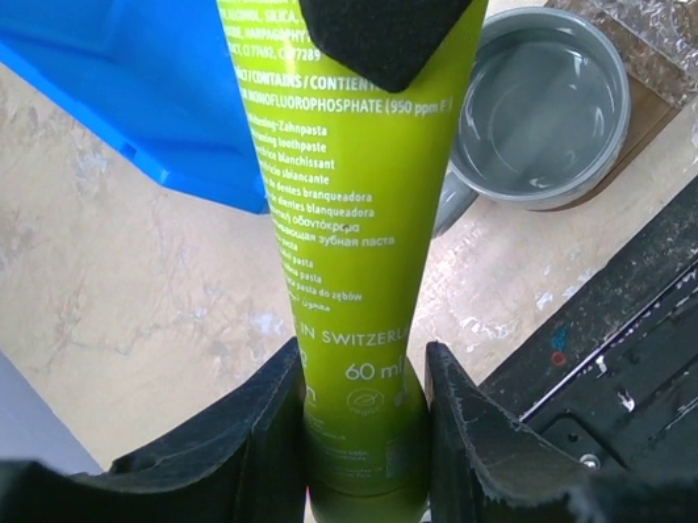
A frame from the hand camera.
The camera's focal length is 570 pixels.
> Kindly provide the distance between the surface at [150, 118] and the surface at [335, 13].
Approximately 37.1 centimetres.
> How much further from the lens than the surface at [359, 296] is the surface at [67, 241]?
Approximately 44.4 centimetres.
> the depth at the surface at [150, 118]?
Approximately 40.0 centimetres.
